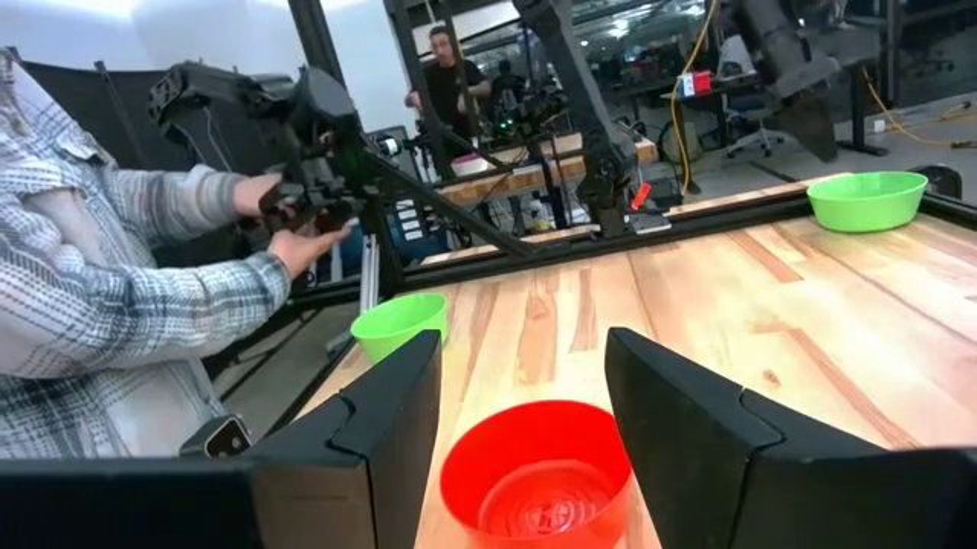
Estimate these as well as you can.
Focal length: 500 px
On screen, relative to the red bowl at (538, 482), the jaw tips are higher.
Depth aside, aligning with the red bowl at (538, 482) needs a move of 2.4 cm to the right and 20.2 cm down.
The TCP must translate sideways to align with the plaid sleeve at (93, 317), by 32.8 cm to the left.
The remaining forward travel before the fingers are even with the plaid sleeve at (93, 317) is 26.1 cm.
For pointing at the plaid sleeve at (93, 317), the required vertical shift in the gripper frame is down.
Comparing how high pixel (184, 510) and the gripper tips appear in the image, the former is lower.
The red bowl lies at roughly 34.5 cm from the camera.
